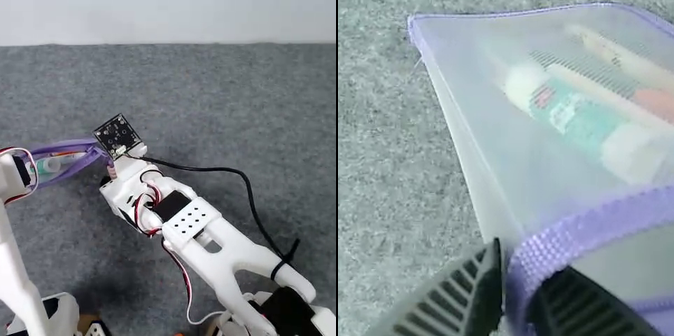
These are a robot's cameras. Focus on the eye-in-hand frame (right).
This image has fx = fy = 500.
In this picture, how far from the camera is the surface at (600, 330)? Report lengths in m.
Approx. 0.096 m.
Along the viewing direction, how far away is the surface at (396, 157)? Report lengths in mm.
Approx. 286 mm.
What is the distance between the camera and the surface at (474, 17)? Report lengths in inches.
Approx. 11.4 in.
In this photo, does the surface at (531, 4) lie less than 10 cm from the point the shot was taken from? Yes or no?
No.
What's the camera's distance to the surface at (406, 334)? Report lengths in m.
Approx. 0.097 m.
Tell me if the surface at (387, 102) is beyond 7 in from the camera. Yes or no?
Yes.
